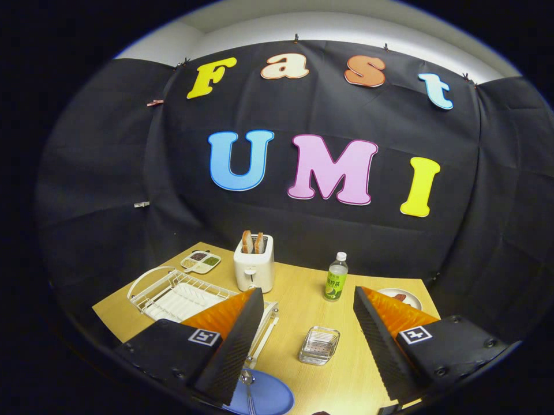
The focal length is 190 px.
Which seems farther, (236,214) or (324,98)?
(236,214)

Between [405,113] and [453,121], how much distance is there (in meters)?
0.283

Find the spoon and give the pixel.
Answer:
(248, 381)

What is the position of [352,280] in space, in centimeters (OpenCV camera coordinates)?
(28.8, 33.1, 64.7)

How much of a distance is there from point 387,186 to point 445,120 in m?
0.501

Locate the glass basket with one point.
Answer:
(318, 346)

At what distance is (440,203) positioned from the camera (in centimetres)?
61.4

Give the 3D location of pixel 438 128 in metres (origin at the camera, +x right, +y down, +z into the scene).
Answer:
(0.677, -0.421, 0.529)

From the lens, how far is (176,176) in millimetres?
919

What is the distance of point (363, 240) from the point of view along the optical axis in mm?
751

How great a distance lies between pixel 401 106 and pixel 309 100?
395mm

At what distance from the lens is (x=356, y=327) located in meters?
0.404

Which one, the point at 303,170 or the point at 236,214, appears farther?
the point at 236,214

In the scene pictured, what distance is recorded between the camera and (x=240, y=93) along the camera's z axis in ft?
2.346

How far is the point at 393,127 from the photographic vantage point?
595mm

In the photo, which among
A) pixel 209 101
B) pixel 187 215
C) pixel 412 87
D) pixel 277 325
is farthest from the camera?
pixel 187 215

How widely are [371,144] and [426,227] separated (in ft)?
1.653

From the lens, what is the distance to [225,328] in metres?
0.081

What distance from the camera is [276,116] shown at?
708 millimetres
